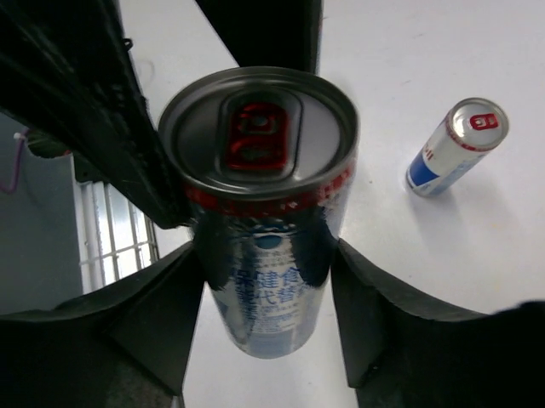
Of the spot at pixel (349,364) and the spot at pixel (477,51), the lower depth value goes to the spot at pixel (349,364).
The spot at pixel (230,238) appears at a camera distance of 8 cm.
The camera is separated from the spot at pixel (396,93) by 46 cm.
